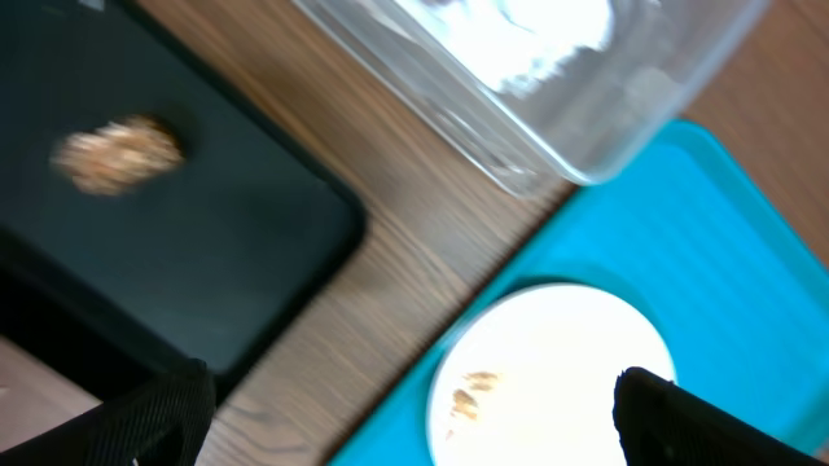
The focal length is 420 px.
- When the black tray seen at <157, 276> is moved to the small brown food scrap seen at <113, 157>, is the motion up or down in the image?
- up
- Tell me: right or left, which direction moves the gripper toward the plate seen at <539, 356>?
- right
- Considering only horizontal position, should the small brown food scrap be moved right or left to be centred in the frame?
- right
- Relative to the black tray seen at <157, 276>, is the gripper on the right or the left in this photo?
- right
- The plate seen at <539, 356> doesn't move. Which direction in the frame, up or down, does the black tray seen at <157, 276> have to travel to reach it?
- down
